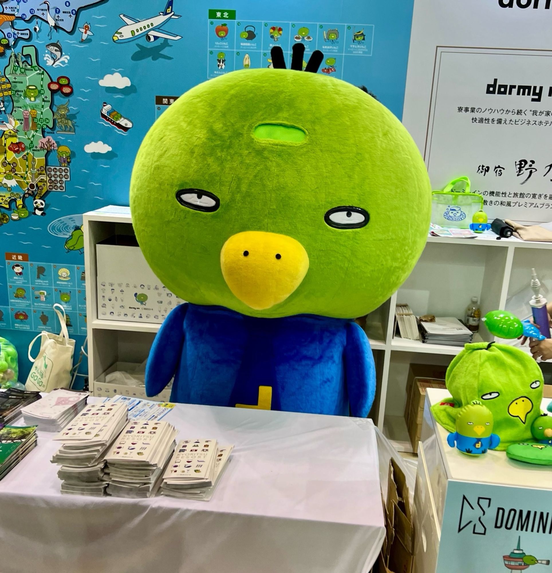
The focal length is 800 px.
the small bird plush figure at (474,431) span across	0.1 meters
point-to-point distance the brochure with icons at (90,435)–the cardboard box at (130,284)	1.3 meters
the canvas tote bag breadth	0.2 meters
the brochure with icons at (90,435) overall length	0.2 meters
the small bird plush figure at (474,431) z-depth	1.7 meters
